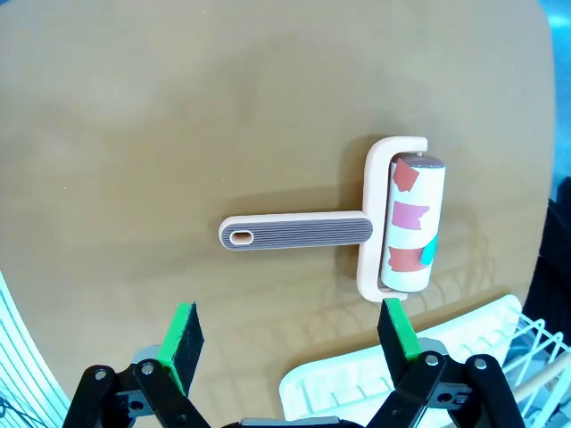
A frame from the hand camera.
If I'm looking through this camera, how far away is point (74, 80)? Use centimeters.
18.2 centimeters from the camera.

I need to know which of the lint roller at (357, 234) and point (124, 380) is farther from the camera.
That's the lint roller at (357, 234).

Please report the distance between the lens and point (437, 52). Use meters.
I'd estimate 0.224 meters.

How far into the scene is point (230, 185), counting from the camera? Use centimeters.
23.1 centimeters or so.

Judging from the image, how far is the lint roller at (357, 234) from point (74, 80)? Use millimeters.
Looks like 239 millimeters.

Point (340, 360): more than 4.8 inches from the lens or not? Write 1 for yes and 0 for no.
1

